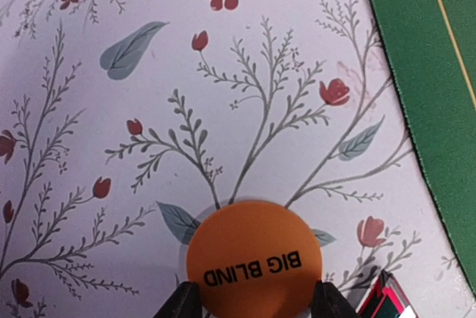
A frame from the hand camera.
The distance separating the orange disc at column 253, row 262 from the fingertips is 0.5 in.
